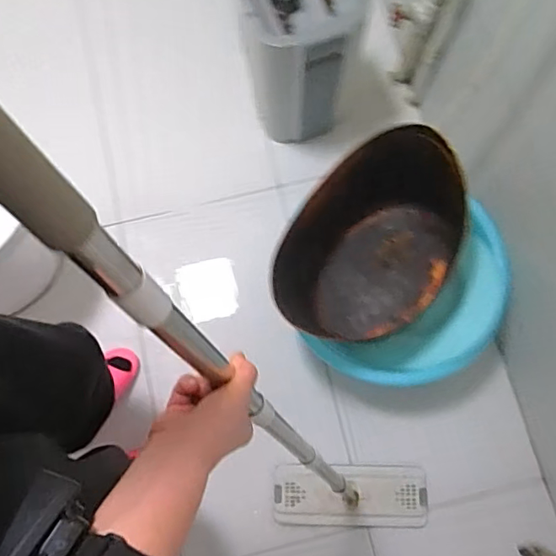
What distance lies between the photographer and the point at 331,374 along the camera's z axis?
1225 millimetres

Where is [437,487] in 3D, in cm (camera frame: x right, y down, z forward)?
(34.6, 45.4, 115.1)

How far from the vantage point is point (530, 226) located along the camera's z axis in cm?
104.1

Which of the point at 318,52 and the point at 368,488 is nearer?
the point at 318,52

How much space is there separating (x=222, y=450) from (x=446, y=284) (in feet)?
2.554

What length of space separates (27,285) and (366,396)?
0.775 m

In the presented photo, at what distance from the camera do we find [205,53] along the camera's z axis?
1.423 metres

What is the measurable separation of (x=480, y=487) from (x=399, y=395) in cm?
25.1

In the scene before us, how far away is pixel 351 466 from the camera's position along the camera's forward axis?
1.149 meters

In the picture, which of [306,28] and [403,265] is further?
[403,265]

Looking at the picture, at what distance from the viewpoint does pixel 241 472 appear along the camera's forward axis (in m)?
1.150

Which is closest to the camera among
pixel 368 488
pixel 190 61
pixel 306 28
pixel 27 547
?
pixel 27 547

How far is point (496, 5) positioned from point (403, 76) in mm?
433

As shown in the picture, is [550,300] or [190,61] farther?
[190,61]

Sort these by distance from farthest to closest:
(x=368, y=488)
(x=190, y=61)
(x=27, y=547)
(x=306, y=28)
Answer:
1. (x=190, y=61)
2. (x=368, y=488)
3. (x=306, y=28)
4. (x=27, y=547)

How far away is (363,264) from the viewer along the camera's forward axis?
1.163 meters

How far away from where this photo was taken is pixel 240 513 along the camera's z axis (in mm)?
1134

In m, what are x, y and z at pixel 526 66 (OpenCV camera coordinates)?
(0.361, -0.306, 0.770)

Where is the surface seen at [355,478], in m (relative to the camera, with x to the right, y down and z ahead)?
(0.164, 0.428, 1.132)

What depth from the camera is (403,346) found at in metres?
1.062

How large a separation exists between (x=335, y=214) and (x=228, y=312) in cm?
33.6

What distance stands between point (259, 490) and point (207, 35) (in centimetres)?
116.3

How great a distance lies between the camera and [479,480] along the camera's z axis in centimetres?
113.7
